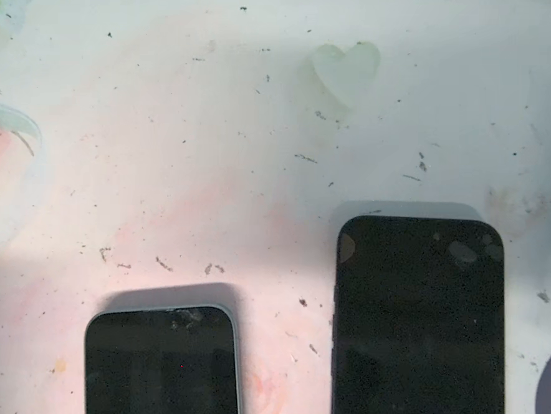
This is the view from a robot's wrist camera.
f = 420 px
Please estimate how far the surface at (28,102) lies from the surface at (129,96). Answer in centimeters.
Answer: about 5.6 centimeters
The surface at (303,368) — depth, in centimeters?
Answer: about 19.3 centimeters
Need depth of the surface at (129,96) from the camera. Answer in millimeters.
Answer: about 222 millimeters
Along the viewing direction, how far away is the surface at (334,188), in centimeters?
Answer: about 20.9 centimeters
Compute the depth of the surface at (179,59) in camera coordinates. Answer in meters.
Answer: about 0.226 meters
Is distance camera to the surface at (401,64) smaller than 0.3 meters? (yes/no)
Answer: yes
